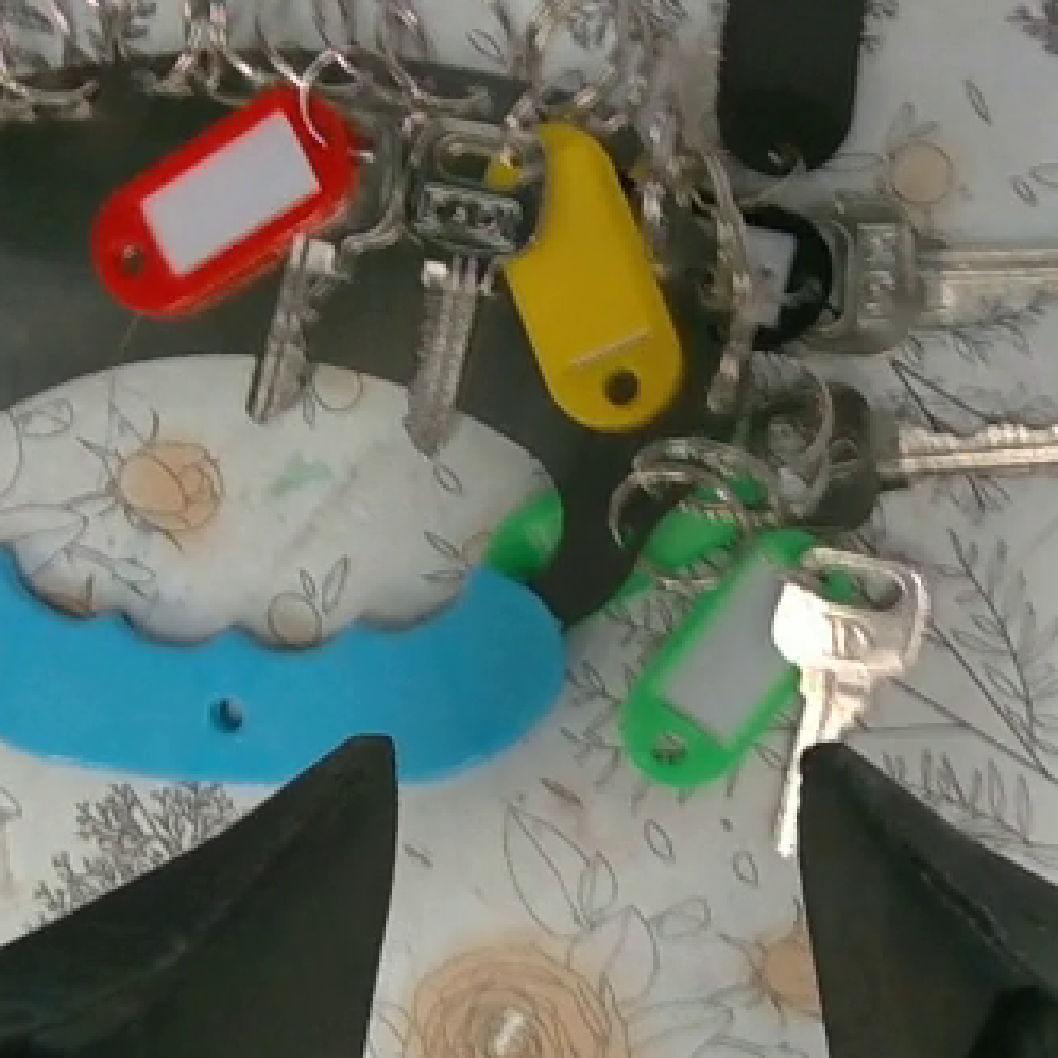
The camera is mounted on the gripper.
<question>Which direction, right or left in the image, do you nudge the tag @ (x=218, y=211) to move it farther from the yellow-tagged key @ (x=584, y=285)?</question>
<answer>left</answer>
<question>If the yellow-tagged key @ (x=584, y=285) tows the tag @ (x=218, y=211) behind it, which way is the pair heading in the image, right or left?</question>
<answer>right</answer>
